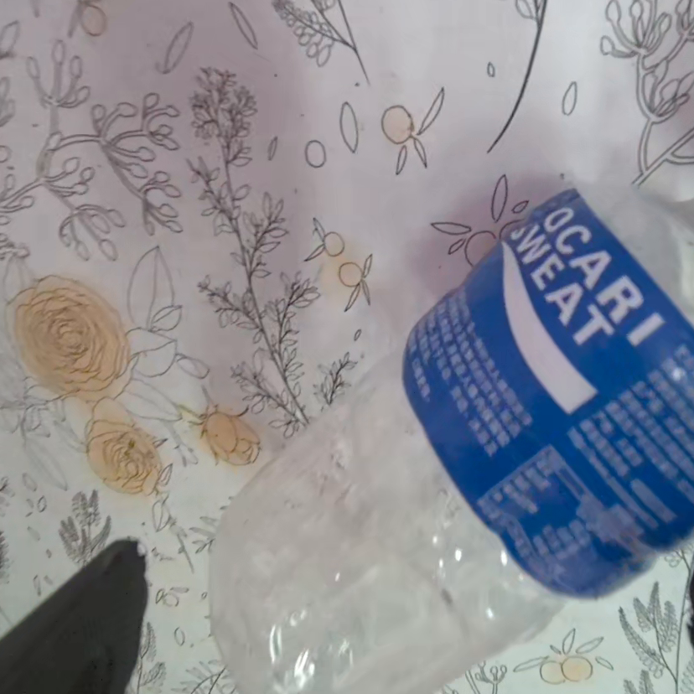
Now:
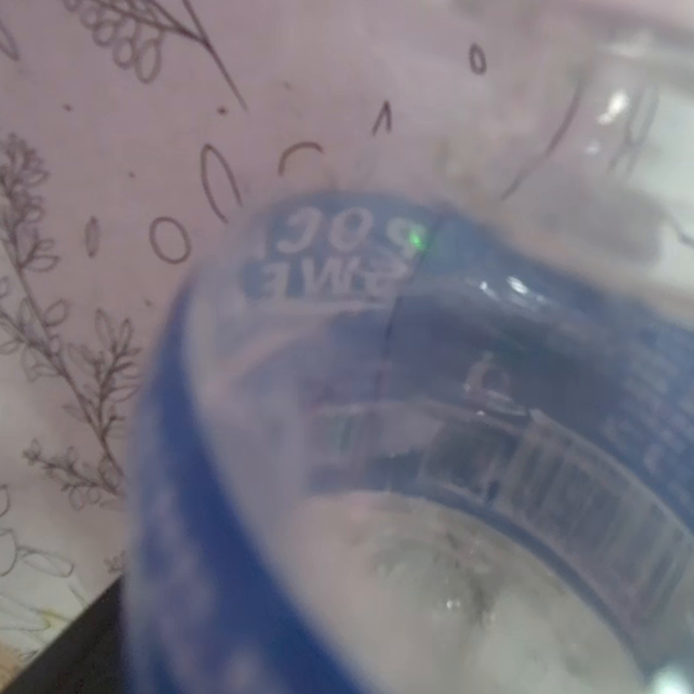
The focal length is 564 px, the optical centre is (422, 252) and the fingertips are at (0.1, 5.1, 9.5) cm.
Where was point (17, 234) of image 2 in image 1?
[231, 143]
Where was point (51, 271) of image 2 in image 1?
[245, 167]
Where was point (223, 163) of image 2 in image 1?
[352, 113]
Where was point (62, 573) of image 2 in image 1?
[200, 376]
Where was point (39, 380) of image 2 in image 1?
[221, 234]
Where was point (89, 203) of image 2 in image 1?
[275, 128]
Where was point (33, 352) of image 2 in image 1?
[221, 216]
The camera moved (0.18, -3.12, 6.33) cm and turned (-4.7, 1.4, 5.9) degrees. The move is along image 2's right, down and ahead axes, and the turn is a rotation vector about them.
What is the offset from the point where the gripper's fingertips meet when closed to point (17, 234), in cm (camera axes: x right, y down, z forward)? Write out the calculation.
In image 1: (231, 143)
Lens distortion: small
Corrected for the turn = (231, 143) rotated by (4.7, -1.4, -5.9) degrees = (199, 115)
Disparity in x = 199 − 17 = 182 px
Pixels from centre = 199 − 422 = -223 px
Depth = (focal length × move right − pixels from centre × move ahead) / disparity = (564 × 0.18 − (-223) × 6.33) / 182 = (101.52 − (-1411.59)) / 182 = 1513.11 / 182 = 8.3 cm
Right of the camera = (x − centre x) × depth / focal length = (17 − 422) × 8.3 / 564 = -6.0 cm
Down from the camera = (y − centre y) × depth / focal length = (234 − 252) × 8.3 / 564 = -0.3 cm
From the fingertips = (right, down, depth) − fingertips = (-6.0, -0.3, 8.3) − (0.1, 5.1, 9.5) = (-6.1, -5.4, -1.2) cm
Between the fingers? no
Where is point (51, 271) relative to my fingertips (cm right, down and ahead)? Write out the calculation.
In image 1: (245, 167)
Lens distortion: small
Corrected for the turn = (245, 167) rotated by (4.7, -1.4, -5.9) degrees = (217, 138)
Disparity in x = 217 − 51 = 166 px
Pixels from centre = 217 − 422 = -205 px
Depth = (focal length × move right − pixels from centre × move ahead) / disparity = (564 × 0.18 − (-205) × 6.33) / 166 = (101.52 − (-1297.65)) / 166 = 1399.17 / 166 = 8.4 cm
Right of the camera = (x − centre x) × depth / focal length = (51 − 422) × 8.4 / 564 = -5.5 cm
Down from the camera = (y − centre y) × depth / focal length = (271 − 252) × 8.4 / 564 = 0.3 cm
From the fingertips = (right, down, depth) − fingertips = (-5.5, 0.3, 8.4) − (0.1, 5.1, 9.5) = (-5.6, -4.8, -1.1) cm
Between the fingers? no
